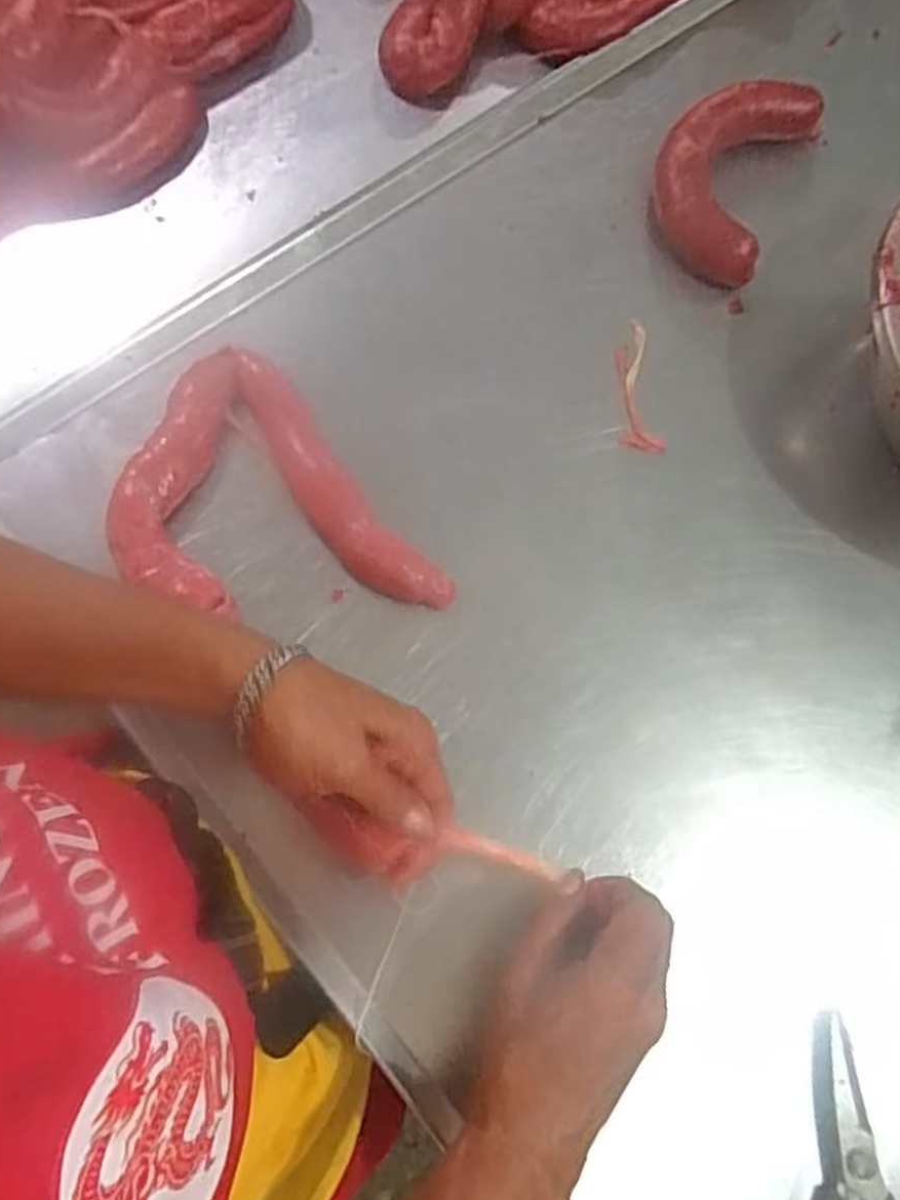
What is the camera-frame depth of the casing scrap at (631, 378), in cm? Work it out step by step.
Edge pixels: (632, 323), (654, 455)
Physical span across the view ≈ 9.4 cm
Span in pixels = sqrt((654 - 632)^2 + (455 - 323)^2) = 134 px
Focal length ≈ 800 px
Distance from the camera = focal length * physical span / span in pixels = 800 * 9.4 / 134 = 56.1 cm
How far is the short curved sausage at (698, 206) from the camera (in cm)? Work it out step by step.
Edge pixels: (780, 80), (691, 278)
Physical span across the view ≈ 16.5 cm
Span in pixels = sqrt((780 - 691)^2 + (278 - 80)^2) = 217 px
Distance from the camera = focal length * physical span / span in pixels = 800 * 16.5 / 217 = 60.8 cm
